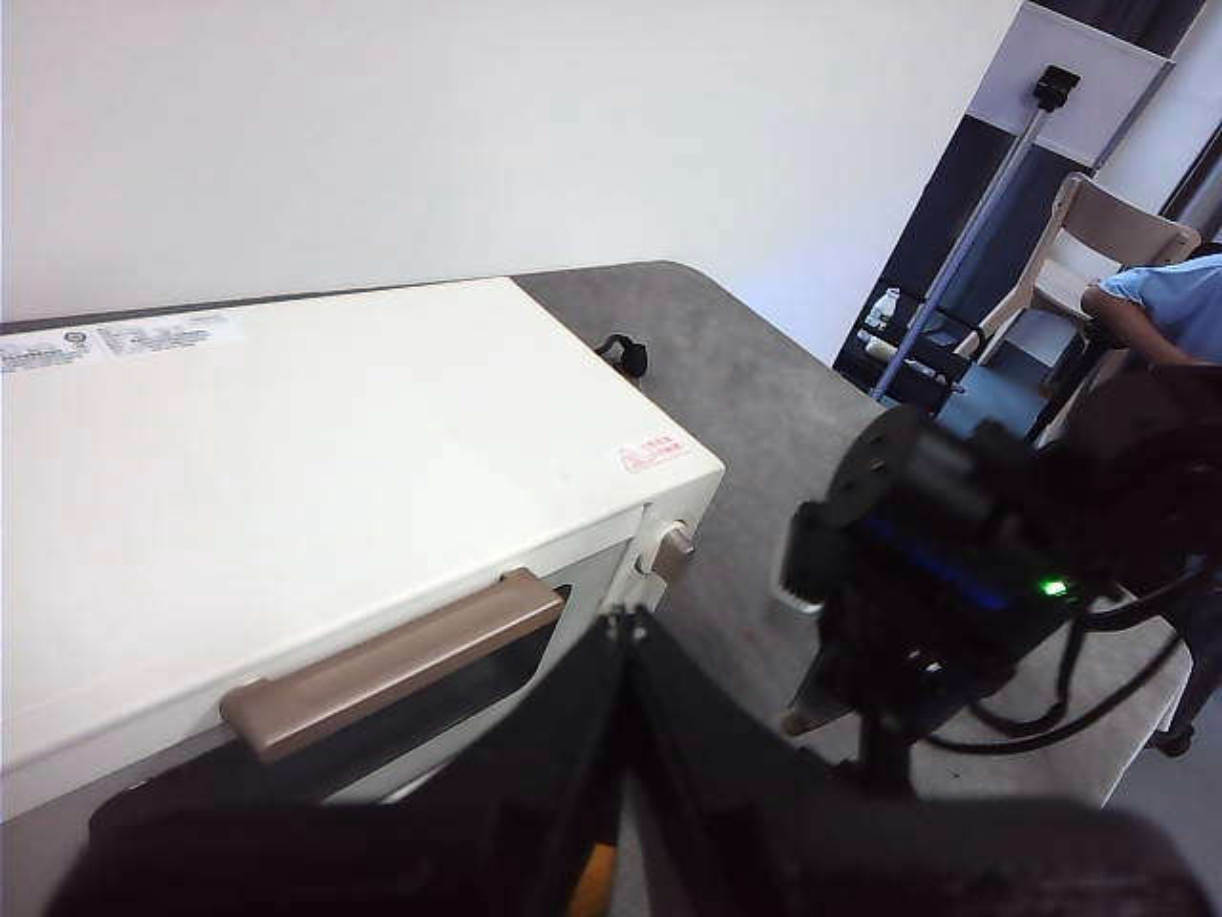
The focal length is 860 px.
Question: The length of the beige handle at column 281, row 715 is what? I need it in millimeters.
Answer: 134 mm

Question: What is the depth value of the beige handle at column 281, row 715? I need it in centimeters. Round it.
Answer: 29 cm

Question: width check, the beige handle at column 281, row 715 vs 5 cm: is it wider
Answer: no

